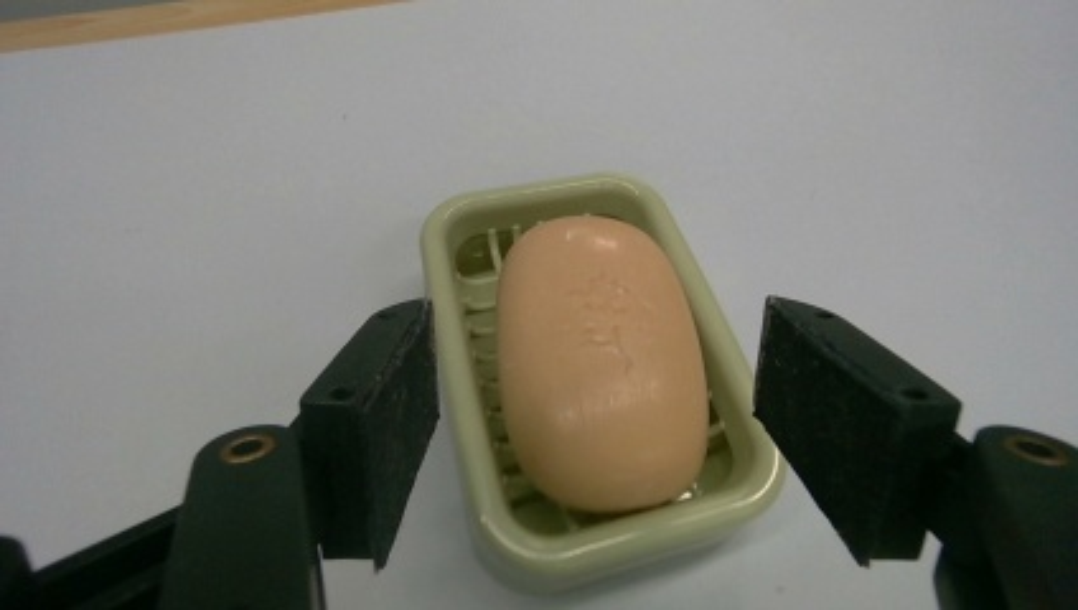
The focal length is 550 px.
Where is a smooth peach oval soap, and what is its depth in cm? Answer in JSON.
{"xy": [601, 362], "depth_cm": 13.9}
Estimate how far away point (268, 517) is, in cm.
5.5
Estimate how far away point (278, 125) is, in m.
0.247
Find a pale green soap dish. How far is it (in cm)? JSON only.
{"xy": [552, 547], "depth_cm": 12.9}
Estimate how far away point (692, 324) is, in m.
0.159
